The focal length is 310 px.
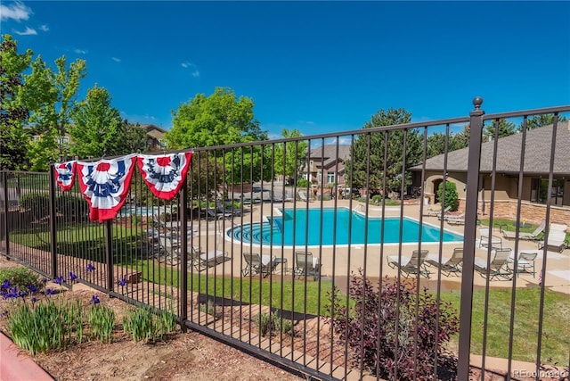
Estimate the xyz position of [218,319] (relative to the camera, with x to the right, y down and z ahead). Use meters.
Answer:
(-0.86, 1.67, 4.02)

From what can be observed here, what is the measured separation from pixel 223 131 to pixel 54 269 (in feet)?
59.5

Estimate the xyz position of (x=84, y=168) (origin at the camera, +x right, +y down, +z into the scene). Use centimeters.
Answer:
(-310, -34, 481)

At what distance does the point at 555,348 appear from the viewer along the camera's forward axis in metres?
4.35

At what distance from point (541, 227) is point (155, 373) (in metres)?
15.2

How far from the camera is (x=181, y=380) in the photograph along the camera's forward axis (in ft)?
8.91

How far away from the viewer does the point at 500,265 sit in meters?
8.06

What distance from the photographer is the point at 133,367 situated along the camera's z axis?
2.89 m

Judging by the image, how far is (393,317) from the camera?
2.83 m

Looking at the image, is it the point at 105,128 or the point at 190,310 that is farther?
the point at 105,128

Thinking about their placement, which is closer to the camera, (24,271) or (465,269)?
(465,269)

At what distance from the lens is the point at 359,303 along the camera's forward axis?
307 cm

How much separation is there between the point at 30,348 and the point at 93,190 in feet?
7.51

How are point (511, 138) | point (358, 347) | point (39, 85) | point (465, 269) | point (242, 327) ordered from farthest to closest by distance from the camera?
point (511, 138) > point (39, 85) > point (242, 327) > point (358, 347) > point (465, 269)

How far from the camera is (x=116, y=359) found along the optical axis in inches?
119

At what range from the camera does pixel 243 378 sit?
281 centimetres

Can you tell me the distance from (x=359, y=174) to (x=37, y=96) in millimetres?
21240

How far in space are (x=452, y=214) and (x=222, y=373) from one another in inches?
792

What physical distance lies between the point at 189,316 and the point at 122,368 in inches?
50.2

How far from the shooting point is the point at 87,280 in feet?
17.0

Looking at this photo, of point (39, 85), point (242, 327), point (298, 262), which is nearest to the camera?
point (242, 327)

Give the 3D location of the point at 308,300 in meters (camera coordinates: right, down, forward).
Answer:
(0.47, 2.17, 6.17)

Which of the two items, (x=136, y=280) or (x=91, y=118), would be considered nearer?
(x=136, y=280)
